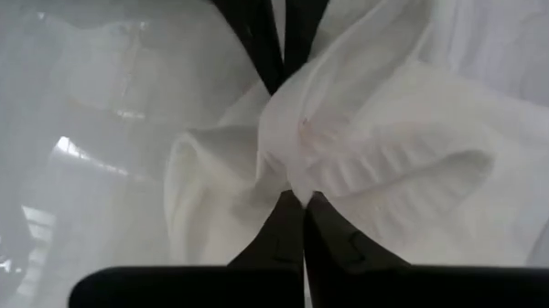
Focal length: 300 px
What's the depth of pixel [462, 269] in this frame? Round it.
4 cm
What's the depth of pixel [59, 149] in this frame? Round it.
19 cm
What's the depth of pixel [50, 92] in this frame? Round it.
20 cm
What's the depth of pixel [35, 219] in this frame? Round it.
19 cm
What's the depth of pixel [31, 261] in this frame? Round it.
18 cm
What's the depth of pixel [128, 139] in this frame? Round it.
18 cm
